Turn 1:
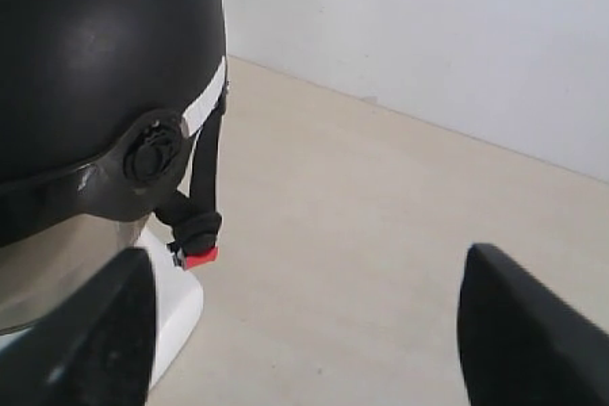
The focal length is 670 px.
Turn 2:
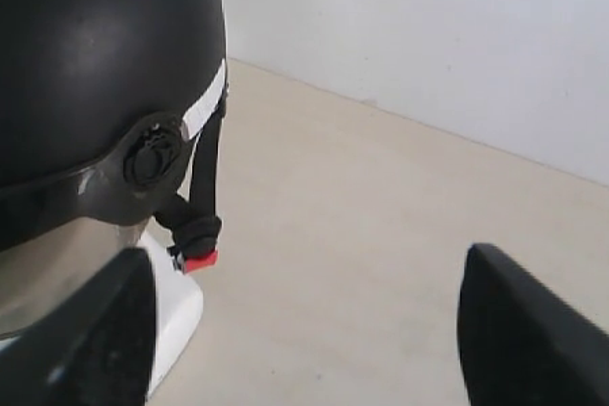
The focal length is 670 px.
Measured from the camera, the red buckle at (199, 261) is 0.45 m away.
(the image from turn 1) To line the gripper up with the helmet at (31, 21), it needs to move 0.12 m to the left.
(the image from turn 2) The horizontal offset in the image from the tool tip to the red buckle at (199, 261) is 0.07 m to the left.
